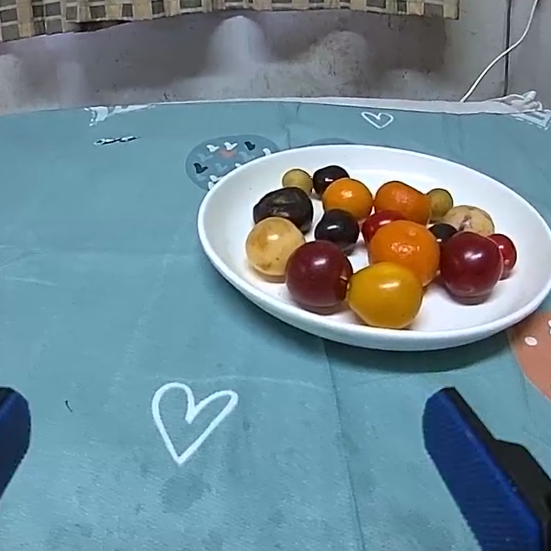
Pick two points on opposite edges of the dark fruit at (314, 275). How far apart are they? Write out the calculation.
Real span ≈ 3.8 cm
Edge pixels: (286, 275), (352, 275)
Span in the image = 352 - 286 = 66 px
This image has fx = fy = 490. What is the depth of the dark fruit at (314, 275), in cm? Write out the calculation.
Depth = focal length * real span / span in the image = 490 * 3.8 / 66 = 28.2 cm
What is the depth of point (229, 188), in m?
0.38
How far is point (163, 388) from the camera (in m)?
0.25
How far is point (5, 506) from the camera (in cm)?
18.3
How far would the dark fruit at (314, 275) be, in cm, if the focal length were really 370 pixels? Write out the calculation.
Depth = focal length * real span / span in the image = 370 * 3.8 / 66 = 21.3 cm
